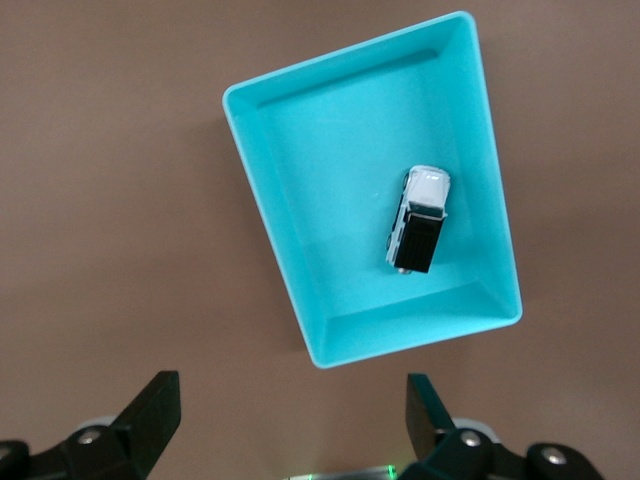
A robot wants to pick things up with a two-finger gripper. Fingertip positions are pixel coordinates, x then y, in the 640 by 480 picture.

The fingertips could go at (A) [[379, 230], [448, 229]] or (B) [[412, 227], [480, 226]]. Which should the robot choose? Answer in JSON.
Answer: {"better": "A", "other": "finger_hits_object"}

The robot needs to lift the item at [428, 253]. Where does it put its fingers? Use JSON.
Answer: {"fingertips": [[390, 212], [444, 223]]}

